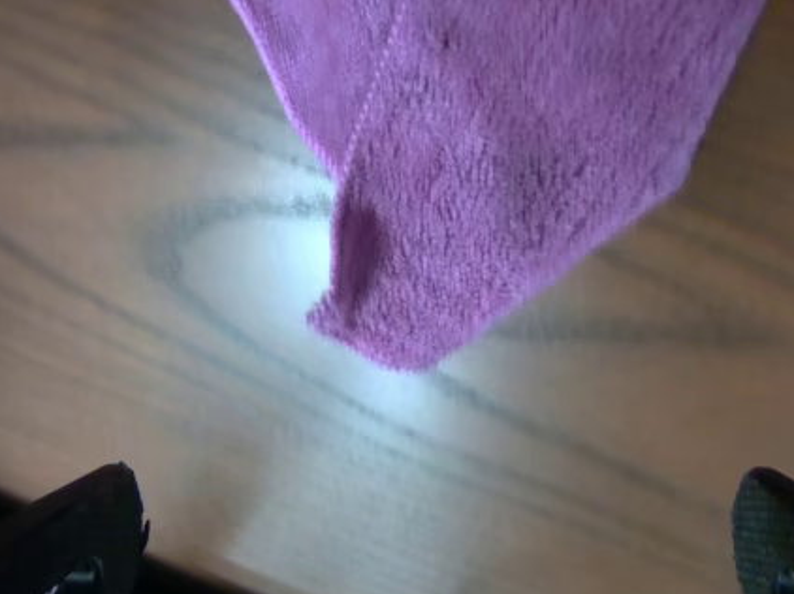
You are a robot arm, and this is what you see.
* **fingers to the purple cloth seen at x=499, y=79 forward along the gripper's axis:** 8 centimeters
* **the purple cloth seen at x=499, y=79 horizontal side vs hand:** right
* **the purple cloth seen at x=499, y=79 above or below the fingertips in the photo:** above
